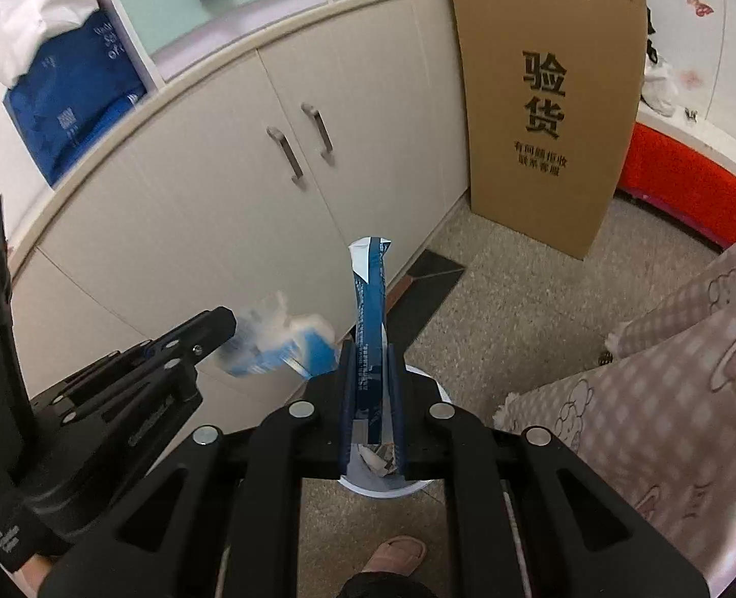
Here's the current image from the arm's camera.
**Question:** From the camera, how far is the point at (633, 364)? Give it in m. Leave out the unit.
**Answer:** 0.172

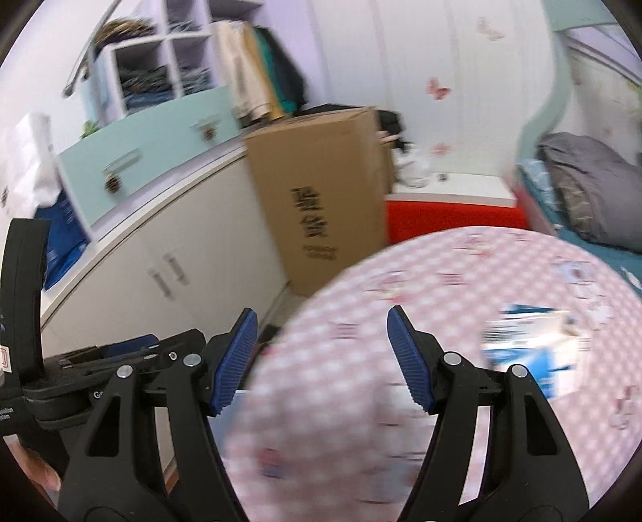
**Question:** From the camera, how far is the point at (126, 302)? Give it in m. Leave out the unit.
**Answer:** 0.494

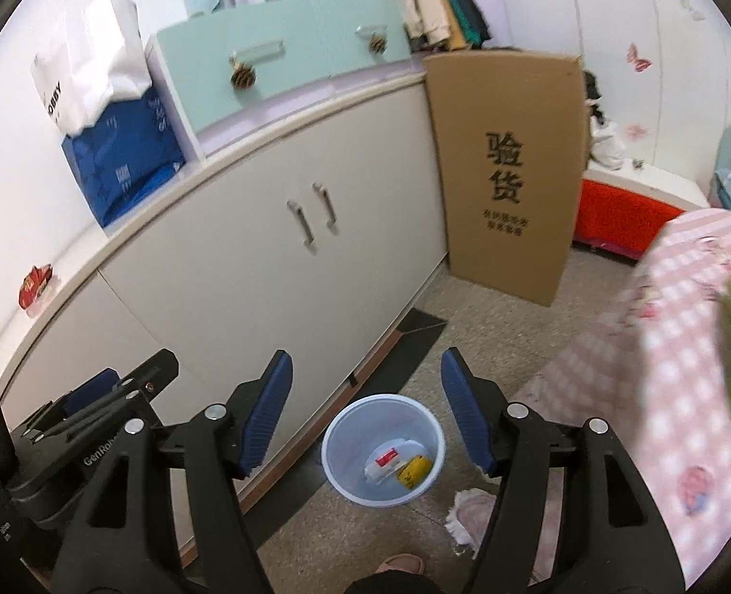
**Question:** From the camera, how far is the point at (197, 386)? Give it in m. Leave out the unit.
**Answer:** 0.475

